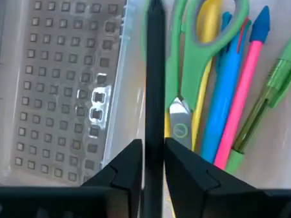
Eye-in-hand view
L/R offset to the green highlighter near x=275, y=85 from the tips (cm)? A rough figure will do.
Answer: 8 cm to the right, roughly.
Determine the axial distance between the fingertips and the green highlighter near x=275, y=85. Use cm. A rough figure will do.
Answer: It's 4 cm.
Fingertips to the black pen near x=153, y=91, what's the distance (cm)? A rough figure will do.
Answer: roughly 3 cm
